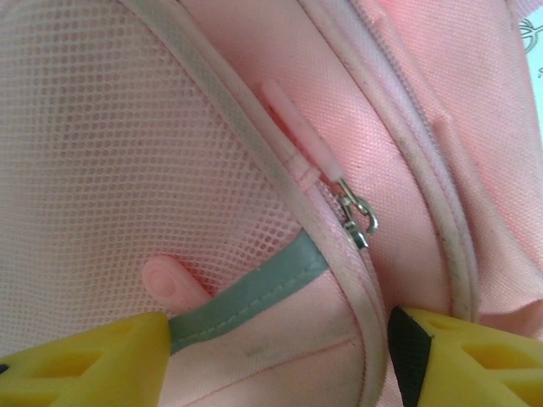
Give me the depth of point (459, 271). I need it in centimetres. ~8.7 centimetres.
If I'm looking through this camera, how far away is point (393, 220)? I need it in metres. ~0.084 metres.
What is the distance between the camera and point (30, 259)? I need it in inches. ~3.8 inches.
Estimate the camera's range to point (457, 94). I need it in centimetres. ~8.6 centimetres.
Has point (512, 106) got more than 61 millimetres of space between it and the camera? Yes.
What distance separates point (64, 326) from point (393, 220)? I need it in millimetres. ~102 millimetres.
